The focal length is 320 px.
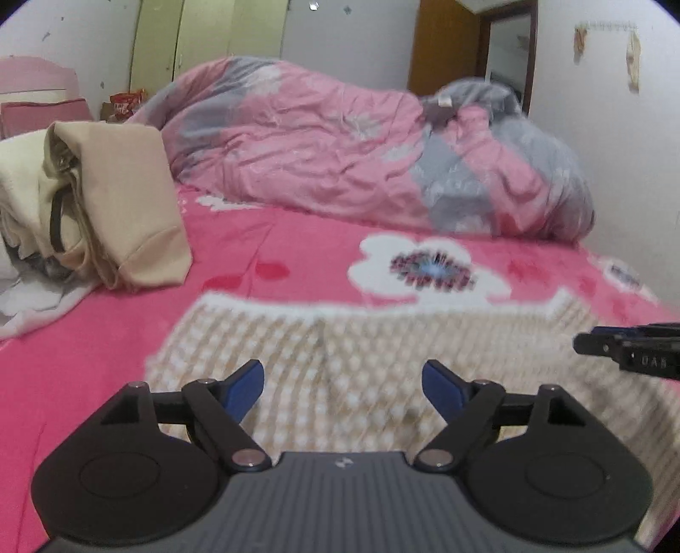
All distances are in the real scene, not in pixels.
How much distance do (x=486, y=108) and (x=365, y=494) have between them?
0.96 metres

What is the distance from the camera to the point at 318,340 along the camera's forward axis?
0.692 ft

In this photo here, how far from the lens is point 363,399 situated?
0.579 feet

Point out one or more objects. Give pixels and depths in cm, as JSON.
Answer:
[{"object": "bed", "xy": [298, 255], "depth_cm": 44.7}]

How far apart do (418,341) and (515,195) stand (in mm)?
556

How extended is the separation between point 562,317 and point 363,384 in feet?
0.82

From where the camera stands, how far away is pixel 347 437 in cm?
15.9

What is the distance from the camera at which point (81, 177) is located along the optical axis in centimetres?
25.1

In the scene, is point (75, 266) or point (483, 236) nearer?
point (75, 266)

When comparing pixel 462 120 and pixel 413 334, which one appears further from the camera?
pixel 462 120

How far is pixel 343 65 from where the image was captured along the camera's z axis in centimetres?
201.2

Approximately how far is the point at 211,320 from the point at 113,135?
0.32 metres

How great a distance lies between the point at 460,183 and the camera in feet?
1.91

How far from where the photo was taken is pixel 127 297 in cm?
30.1

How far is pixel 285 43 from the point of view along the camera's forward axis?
1857 mm

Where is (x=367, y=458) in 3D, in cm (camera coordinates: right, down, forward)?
(0.6, 3.6, 6.1)

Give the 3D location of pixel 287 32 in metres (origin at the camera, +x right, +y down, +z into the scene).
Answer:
(-0.421, -1.994, 1.812)

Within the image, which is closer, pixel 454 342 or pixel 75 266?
pixel 454 342
